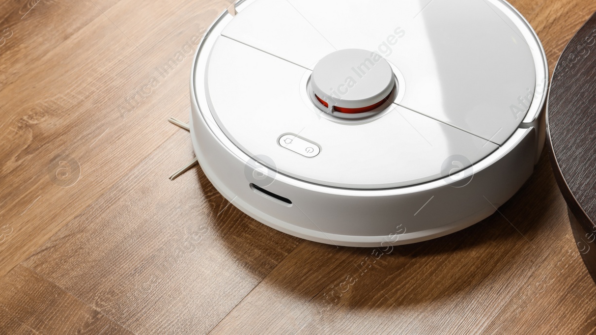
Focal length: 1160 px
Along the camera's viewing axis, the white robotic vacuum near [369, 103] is 45.1 in out.
